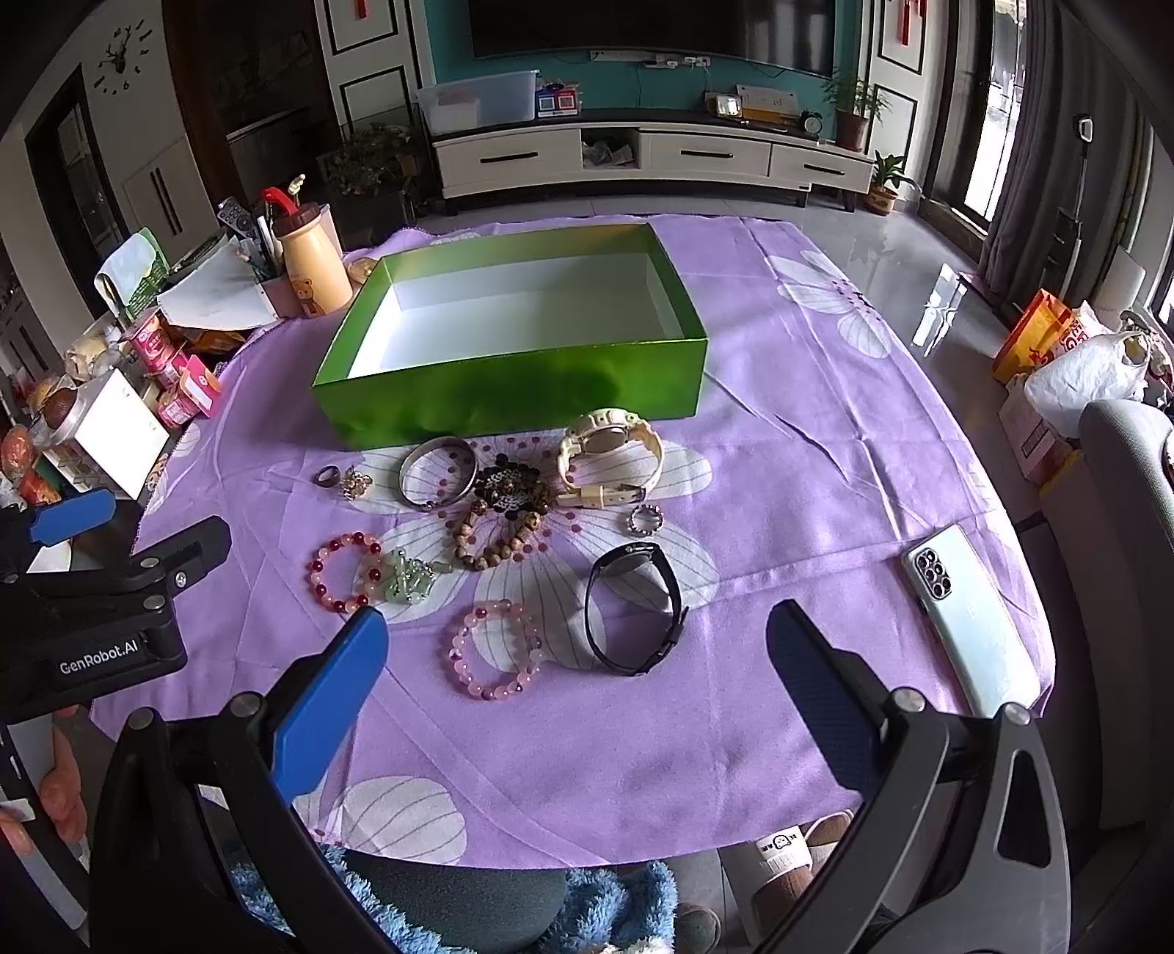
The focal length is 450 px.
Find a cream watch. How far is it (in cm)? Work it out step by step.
Location: (605, 428)
Endpoints: (609, 505), (612, 408)
Size in the image = sqrt((612 - 609)^2 + (505 - 408)^2) = 97 px
Actual size: about 6.1 cm
Distance from the camera = focal length * actual size / size in the image = 450 * 6.1 / 97 = 28.3 cm
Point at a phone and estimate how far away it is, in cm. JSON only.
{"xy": [960, 597], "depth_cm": 21.8}
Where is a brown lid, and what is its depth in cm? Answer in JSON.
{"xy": [307, 210], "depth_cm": 38.0}
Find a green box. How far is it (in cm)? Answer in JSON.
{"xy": [540, 329], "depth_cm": 40.4}
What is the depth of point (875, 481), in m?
0.288
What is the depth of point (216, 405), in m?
0.390
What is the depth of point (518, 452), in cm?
32.2
